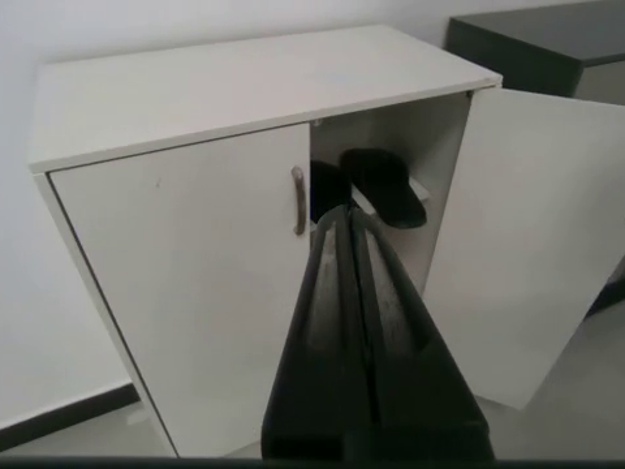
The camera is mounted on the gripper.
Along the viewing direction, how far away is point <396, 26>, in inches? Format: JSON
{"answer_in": 33.0}
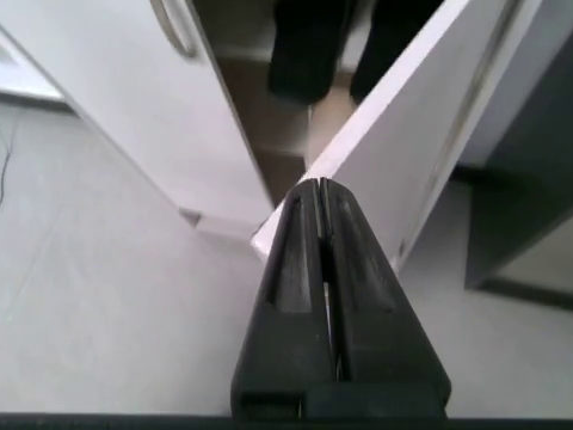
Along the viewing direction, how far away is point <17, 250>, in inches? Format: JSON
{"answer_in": 50.2}
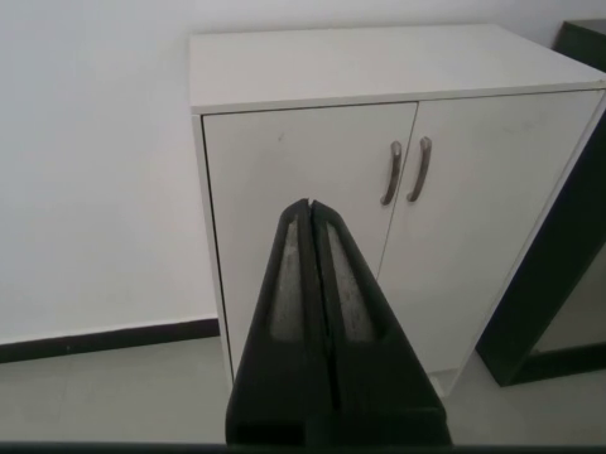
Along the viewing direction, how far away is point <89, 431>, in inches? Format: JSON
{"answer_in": 38.6}
